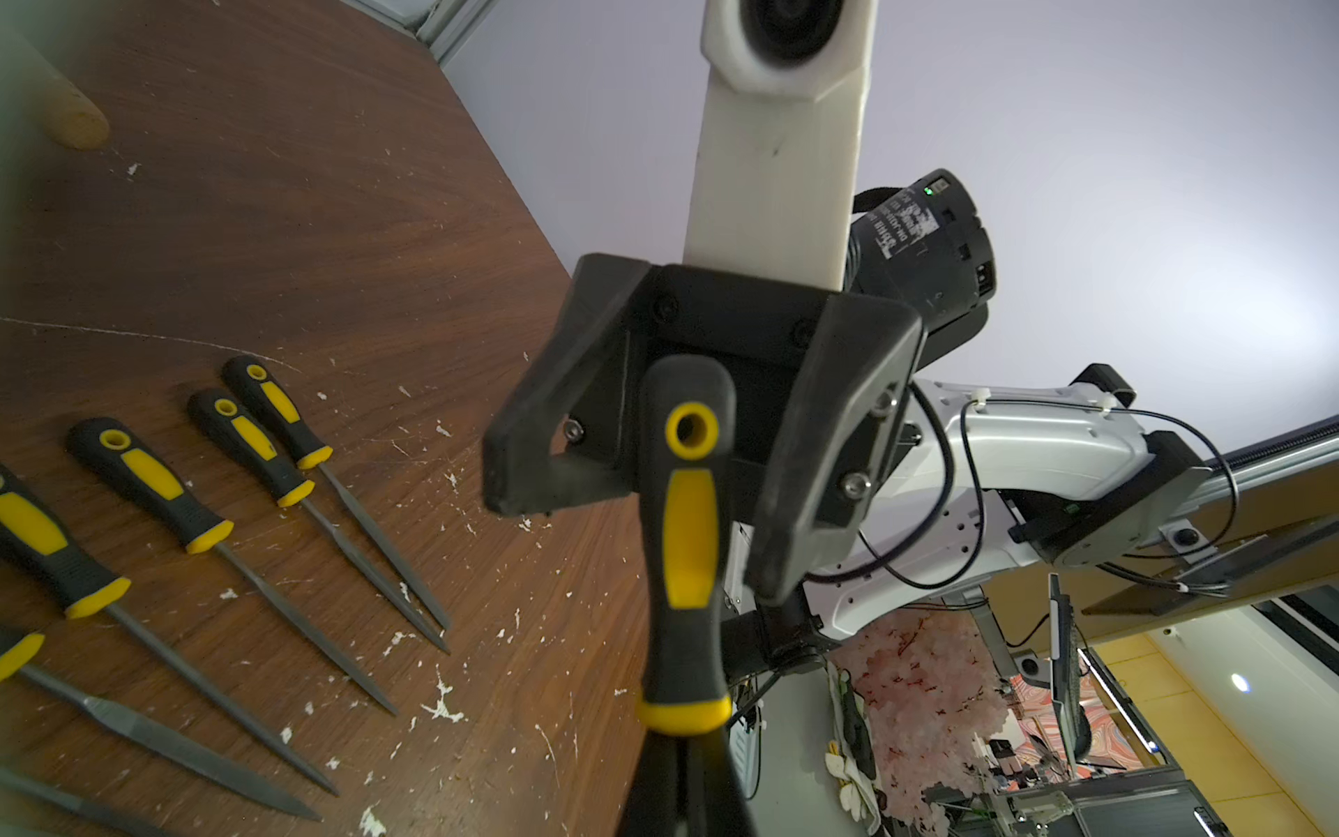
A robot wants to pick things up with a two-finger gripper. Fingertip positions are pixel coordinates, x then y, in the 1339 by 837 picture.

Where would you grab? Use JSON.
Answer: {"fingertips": [[204, 465], [308, 412]]}

